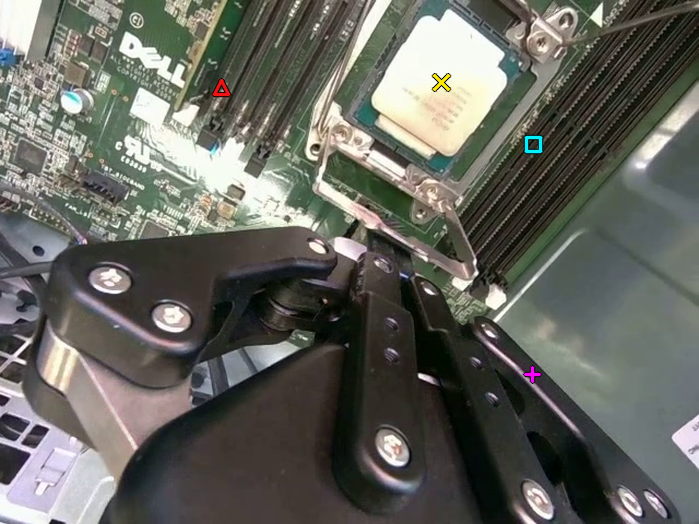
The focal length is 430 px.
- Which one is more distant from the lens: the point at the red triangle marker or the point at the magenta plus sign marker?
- the point at the red triangle marker
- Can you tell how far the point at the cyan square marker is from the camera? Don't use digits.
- nineteen centimetres
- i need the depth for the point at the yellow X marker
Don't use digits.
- seventeen centimetres
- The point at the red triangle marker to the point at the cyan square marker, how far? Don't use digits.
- thirteen centimetres
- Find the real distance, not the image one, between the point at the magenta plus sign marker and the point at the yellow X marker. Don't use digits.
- twelve centimetres
